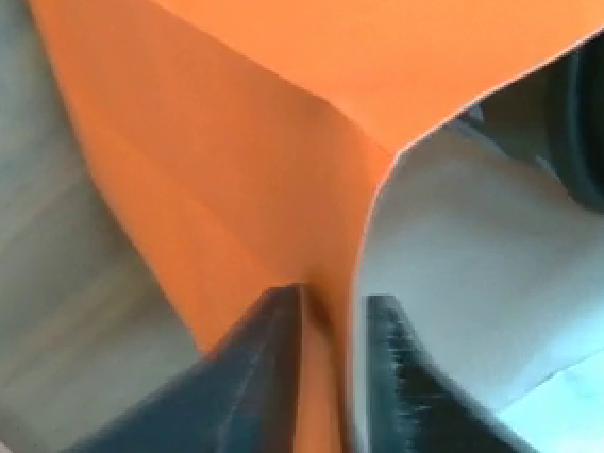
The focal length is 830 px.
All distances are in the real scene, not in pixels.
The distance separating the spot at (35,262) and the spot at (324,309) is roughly 23.7 cm.
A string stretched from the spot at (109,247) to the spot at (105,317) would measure 2.9 cm.
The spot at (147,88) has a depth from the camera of 20.0 cm.
